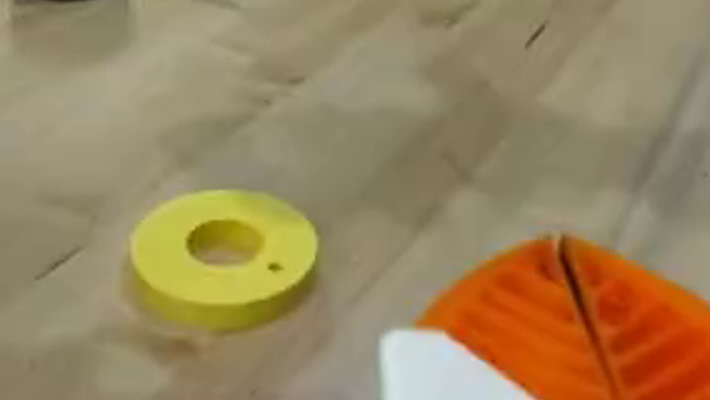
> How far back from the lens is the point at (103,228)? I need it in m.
~0.459 m.
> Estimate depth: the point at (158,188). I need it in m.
~0.492 m.
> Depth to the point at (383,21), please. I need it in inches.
~27.2 in.
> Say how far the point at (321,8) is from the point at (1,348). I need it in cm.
~40.3 cm.
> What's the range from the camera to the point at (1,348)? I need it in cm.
~38.7 cm.
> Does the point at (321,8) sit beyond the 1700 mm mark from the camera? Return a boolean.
False
